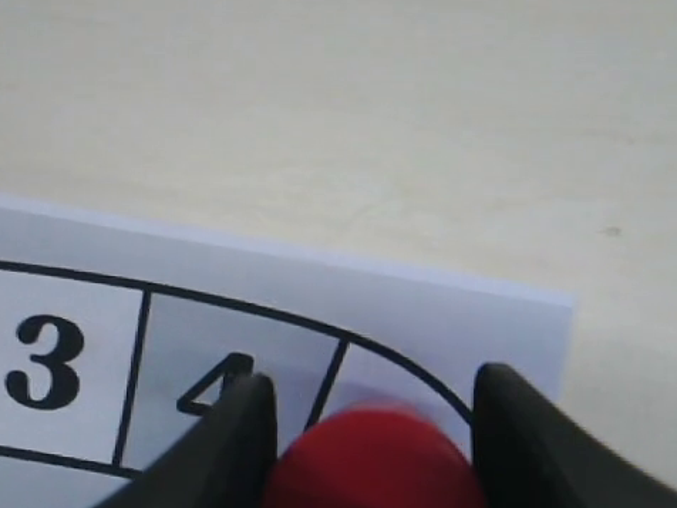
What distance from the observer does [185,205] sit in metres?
0.18

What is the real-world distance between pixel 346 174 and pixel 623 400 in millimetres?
85

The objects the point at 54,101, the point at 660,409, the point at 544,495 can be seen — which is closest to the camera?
the point at 544,495

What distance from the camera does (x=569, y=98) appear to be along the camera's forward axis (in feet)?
0.57

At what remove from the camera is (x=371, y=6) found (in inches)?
7.08

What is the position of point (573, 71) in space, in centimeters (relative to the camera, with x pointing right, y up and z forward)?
(5.8, 4.5, 17.3)

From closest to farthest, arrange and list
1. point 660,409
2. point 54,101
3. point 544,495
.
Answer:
point 544,495 < point 660,409 < point 54,101

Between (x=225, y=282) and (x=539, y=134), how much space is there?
0.282 feet

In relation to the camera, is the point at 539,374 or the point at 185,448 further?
the point at 539,374

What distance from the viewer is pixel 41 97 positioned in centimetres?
18.5

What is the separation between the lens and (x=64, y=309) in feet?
0.58

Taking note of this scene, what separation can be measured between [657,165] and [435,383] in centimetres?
7.5

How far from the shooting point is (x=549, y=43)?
175 mm

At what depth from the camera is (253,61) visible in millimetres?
181

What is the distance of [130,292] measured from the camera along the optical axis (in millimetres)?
177

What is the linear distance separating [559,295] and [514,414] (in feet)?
0.26

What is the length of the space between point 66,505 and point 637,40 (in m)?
0.18

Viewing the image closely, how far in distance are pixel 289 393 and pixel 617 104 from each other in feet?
0.35

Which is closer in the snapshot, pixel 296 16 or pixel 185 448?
pixel 185 448

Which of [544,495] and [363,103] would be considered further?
[363,103]

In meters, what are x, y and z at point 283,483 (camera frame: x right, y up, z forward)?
(-0.008, -0.034, 0.103)

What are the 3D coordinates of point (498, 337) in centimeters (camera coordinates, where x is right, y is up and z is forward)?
(3.8, -2.0, 16.8)

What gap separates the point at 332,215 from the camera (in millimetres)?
175
